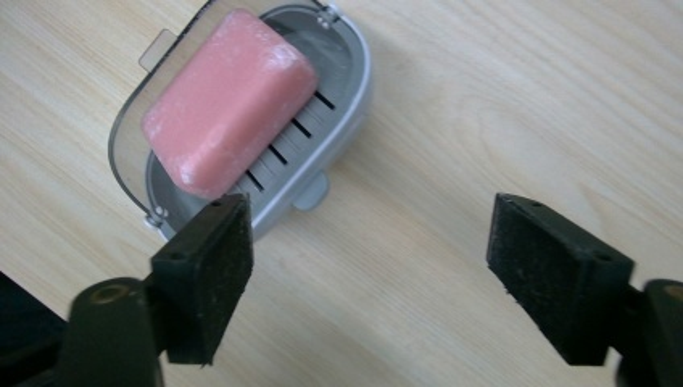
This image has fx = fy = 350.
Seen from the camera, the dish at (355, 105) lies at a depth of 157 mm.
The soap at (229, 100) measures 50 mm across.
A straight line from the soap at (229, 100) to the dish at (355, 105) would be 54 mm long.
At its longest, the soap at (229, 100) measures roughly 75 mm.
